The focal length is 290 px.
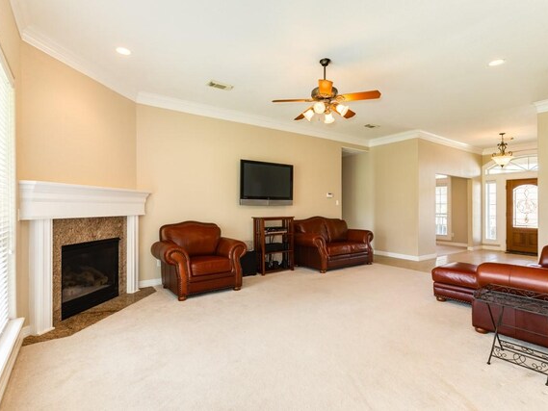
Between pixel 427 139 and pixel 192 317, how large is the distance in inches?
244

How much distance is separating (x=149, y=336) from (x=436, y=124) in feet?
20.2

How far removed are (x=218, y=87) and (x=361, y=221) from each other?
514cm

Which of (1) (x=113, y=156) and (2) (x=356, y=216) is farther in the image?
(2) (x=356, y=216)

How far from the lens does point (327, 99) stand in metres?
3.23

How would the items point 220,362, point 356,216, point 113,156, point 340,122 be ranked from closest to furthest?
point 220,362, point 113,156, point 340,122, point 356,216

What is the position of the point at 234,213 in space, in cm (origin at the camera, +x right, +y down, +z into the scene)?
(-71, 14, 527)

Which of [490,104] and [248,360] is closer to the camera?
[248,360]

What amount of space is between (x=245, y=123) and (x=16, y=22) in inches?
128

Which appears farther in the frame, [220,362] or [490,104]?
[490,104]

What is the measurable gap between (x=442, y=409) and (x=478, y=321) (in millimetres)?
1359

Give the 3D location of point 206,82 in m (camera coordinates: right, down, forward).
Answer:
(-0.91, -1.67, 3.97)

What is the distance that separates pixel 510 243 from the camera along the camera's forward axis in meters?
7.83

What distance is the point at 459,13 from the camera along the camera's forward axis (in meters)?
2.49

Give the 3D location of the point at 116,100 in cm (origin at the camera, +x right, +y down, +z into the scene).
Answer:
(-212, -141, 397)

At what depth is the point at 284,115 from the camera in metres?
5.40

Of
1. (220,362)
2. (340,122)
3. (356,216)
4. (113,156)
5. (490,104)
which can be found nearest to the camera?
(220,362)

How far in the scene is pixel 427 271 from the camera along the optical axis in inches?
207

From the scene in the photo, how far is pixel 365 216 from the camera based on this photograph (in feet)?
24.7

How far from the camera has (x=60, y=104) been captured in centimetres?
316

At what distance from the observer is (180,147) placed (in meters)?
4.70

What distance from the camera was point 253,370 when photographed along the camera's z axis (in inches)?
84.4

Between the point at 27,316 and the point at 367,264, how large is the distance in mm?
5222
